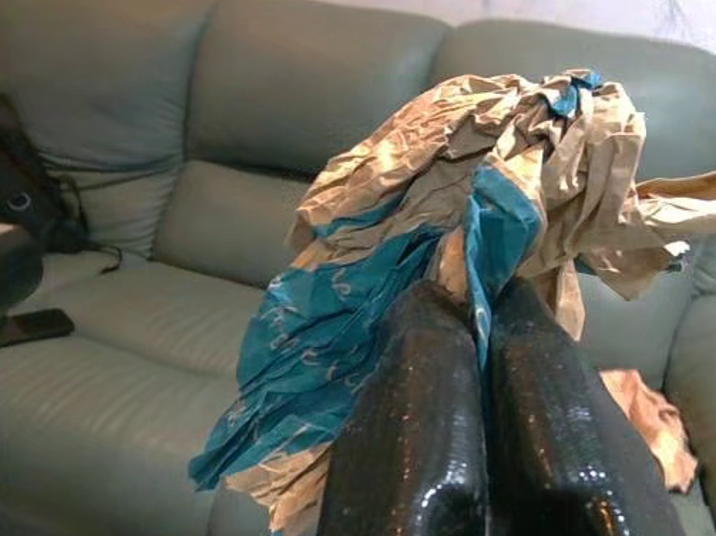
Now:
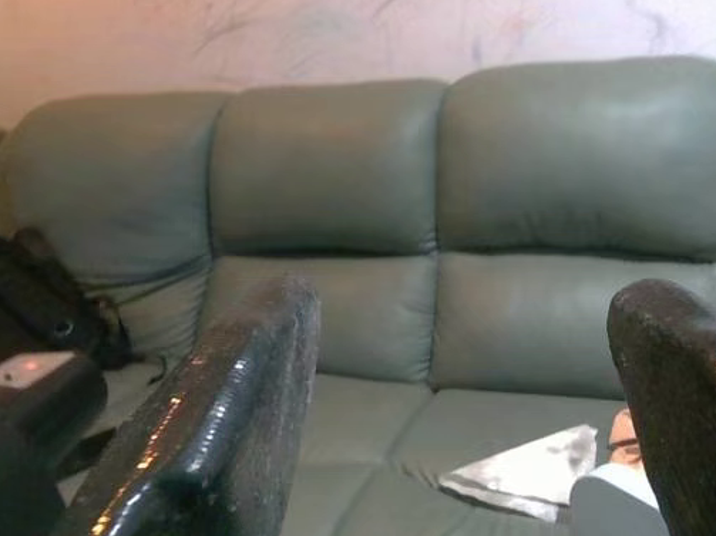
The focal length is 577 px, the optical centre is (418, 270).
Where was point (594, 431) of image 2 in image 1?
hidden
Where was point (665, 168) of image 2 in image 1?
[643, 154]
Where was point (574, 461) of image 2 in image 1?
hidden
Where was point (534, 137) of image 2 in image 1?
hidden
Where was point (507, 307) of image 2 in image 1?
hidden
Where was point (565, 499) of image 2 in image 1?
hidden
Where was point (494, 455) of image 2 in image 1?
hidden
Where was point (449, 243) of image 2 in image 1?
hidden
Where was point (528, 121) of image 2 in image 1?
hidden
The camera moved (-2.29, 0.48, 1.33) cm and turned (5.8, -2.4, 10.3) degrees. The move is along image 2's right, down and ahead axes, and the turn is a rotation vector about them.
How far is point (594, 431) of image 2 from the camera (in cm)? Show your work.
Same point in image 1: hidden, so can't triangulate
Estimated depth ≈ 80.7 cm
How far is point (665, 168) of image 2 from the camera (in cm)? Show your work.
Same point in image 1: (643, 154)
Lens distortion: small
Corrected for the turn = (643, 154) rotated by (-5.8, 2.4, -10.3) degrees = (647, 172)
Parallax in x = 647 − 665 = -18 px
Pixels from centre = 647 − 418 = 229 px
Depth = (focal length × move right − pixels from centre × move ahead) / parallax = (577 × (-2.29) − 229 × 1.33) / (-18) = (-1321.33 − 304.57) / (-18) = -1625.9 / (-18) = 90.3 cm
